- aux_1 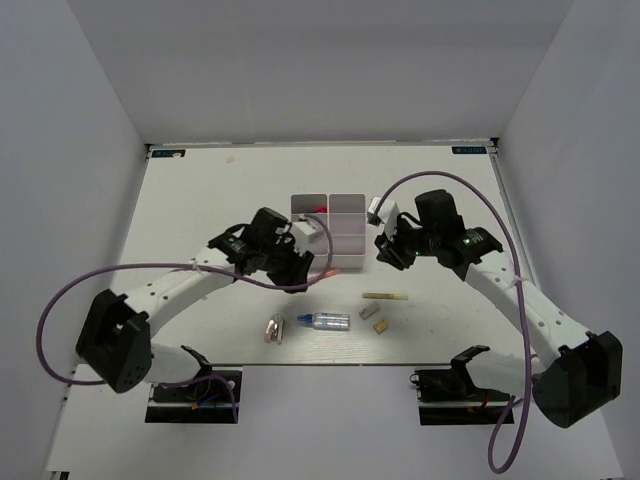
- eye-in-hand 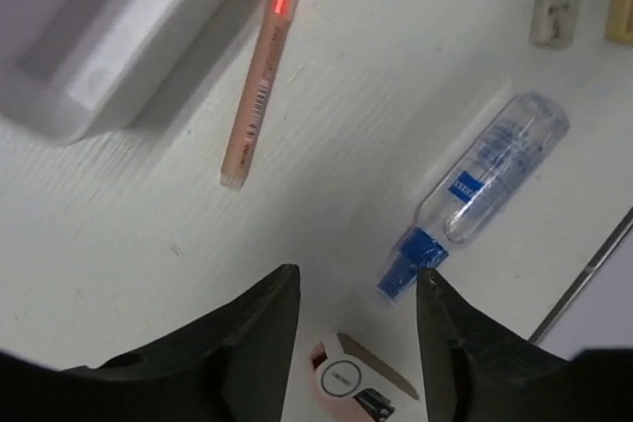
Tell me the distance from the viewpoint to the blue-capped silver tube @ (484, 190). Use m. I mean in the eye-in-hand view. 0.231 m
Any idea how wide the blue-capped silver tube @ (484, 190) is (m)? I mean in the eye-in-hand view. 0.032 m
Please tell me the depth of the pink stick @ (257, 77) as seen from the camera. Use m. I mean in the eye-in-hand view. 0.211 m
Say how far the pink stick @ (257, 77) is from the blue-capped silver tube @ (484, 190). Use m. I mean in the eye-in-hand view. 0.120 m
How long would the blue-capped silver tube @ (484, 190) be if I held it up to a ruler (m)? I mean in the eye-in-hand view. 0.130 m
